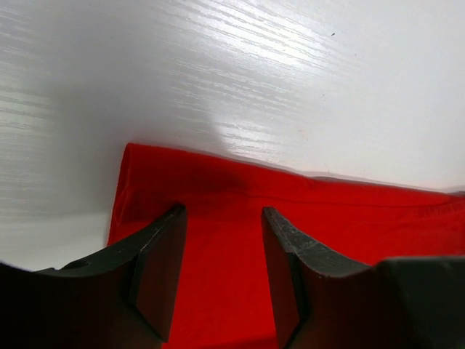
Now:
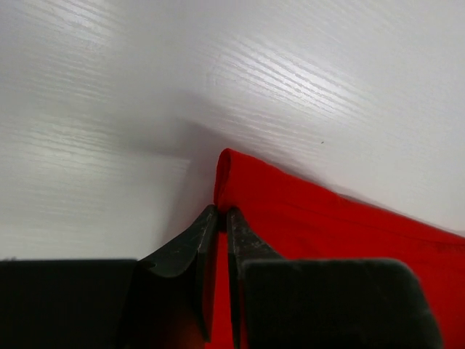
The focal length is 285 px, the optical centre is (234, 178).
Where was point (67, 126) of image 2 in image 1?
out of view
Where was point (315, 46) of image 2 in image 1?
out of view
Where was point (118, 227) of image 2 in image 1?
[29, 171]
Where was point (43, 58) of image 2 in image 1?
out of view
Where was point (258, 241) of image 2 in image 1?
on the gripper
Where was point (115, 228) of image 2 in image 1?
[25, 172]
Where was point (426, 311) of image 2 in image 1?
on the gripper
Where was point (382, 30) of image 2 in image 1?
out of view
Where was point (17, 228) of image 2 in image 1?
out of view
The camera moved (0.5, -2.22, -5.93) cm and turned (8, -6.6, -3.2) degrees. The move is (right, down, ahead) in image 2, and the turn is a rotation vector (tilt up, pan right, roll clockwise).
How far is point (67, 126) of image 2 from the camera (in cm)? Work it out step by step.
Same point in image 1: out of view, so can't triangulate
Depth ~ 14.6 cm
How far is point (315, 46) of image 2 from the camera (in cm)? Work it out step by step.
Same point in image 1: out of view, so can't triangulate
Depth ~ 16.1 cm
